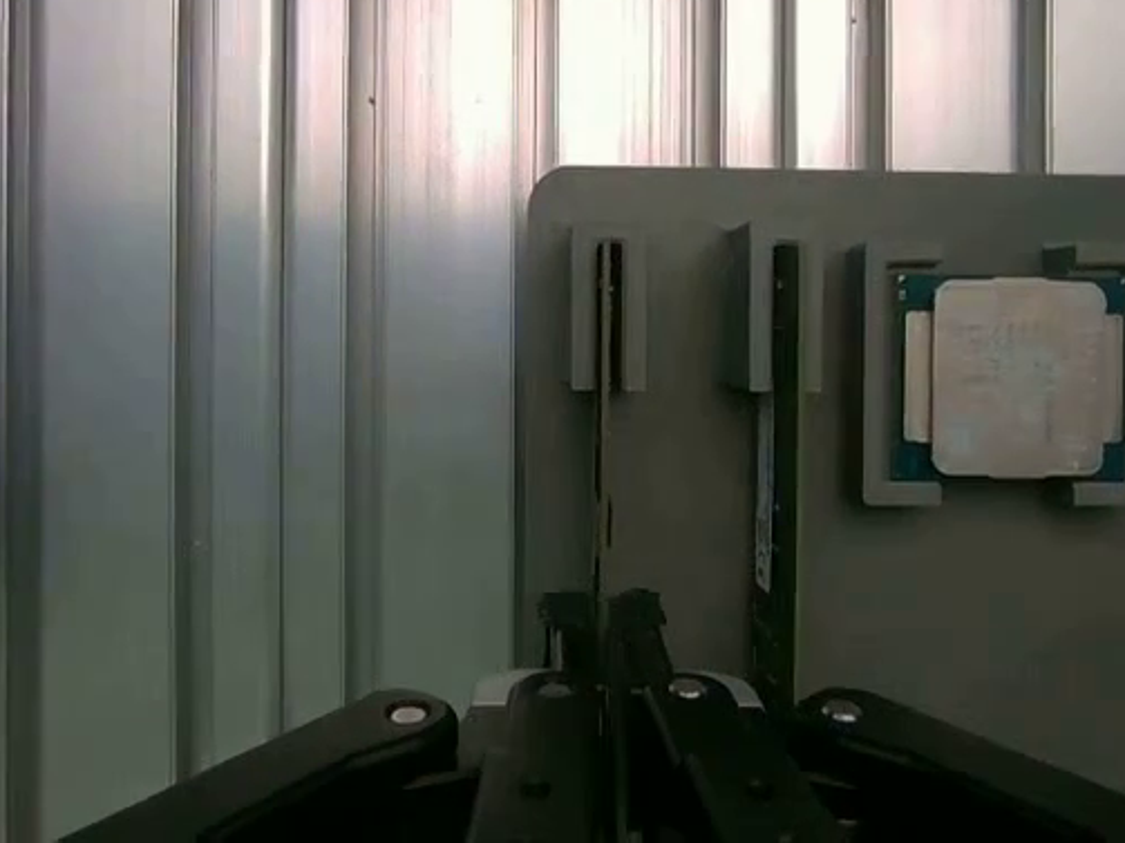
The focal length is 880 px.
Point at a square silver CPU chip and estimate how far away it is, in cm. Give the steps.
Pixel: (1023, 363)
Opposite edges: (1025, 278), (1025, 477)
Apparent span = 477 − 278 = 199 px
Real span ≈ 4.3 cm
Depth = focal length × real span ÷ apparent span = 880 × 4.3 ÷ 199 = 19.0 cm
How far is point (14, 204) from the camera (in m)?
0.205
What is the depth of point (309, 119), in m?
0.209
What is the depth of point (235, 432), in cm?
20.7
